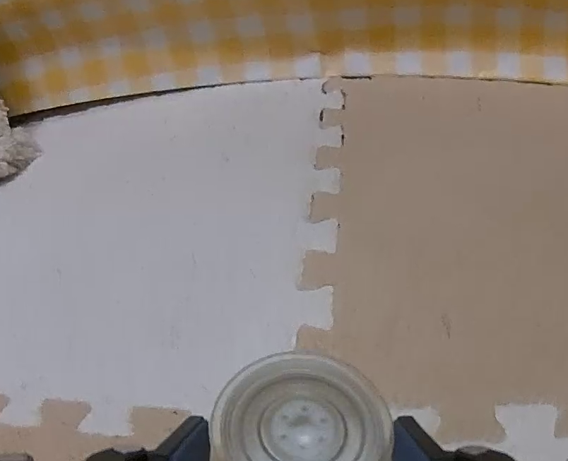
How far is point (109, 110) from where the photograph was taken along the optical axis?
425mm

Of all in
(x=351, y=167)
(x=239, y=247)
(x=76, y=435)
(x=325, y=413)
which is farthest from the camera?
(x=351, y=167)

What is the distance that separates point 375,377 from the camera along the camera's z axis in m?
0.203

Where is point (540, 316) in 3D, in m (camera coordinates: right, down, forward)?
(0.114, 0.036, 0.212)

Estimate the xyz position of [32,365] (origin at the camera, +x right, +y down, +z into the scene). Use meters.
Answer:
(-0.125, 0.063, 0.232)

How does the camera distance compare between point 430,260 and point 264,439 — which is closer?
point 264,439

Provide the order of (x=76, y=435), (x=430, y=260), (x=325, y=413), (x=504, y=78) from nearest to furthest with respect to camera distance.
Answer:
(x=325, y=413) < (x=76, y=435) < (x=430, y=260) < (x=504, y=78)

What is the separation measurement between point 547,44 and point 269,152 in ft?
0.783

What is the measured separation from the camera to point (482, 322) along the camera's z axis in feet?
0.704

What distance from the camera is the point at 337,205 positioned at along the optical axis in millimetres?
286

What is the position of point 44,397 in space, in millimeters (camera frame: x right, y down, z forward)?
(-112, 74, 217)

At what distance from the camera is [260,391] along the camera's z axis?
0.158m

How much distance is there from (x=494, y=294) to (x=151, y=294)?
0.541ft

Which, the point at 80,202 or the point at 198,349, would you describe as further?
the point at 80,202

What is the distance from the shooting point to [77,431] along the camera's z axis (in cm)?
20.1

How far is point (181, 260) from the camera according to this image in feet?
0.892

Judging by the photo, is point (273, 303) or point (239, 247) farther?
point (239, 247)

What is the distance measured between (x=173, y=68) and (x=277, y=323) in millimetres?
268

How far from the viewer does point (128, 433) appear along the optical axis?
19.8cm

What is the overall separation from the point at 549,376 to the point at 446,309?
55 mm

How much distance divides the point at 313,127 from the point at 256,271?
13.3cm

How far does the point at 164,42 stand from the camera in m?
0.396

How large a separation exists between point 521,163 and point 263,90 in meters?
0.203
